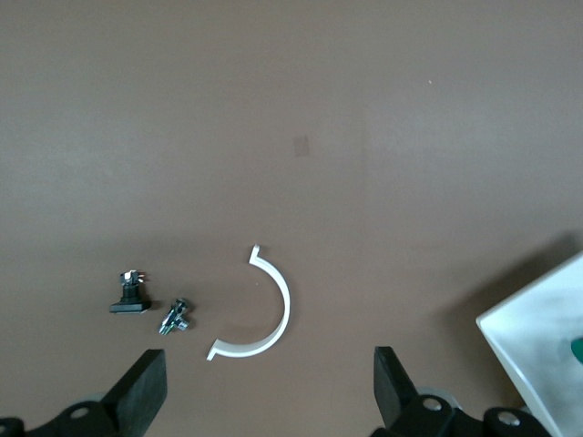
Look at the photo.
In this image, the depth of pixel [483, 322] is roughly 55 cm.
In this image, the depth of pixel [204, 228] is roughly 55 cm.
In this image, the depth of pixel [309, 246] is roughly 55 cm.
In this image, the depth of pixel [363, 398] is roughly 58 cm.
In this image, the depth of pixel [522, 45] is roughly 51 cm.
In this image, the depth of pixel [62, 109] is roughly 52 cm.
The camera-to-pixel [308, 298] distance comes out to 56 cm.
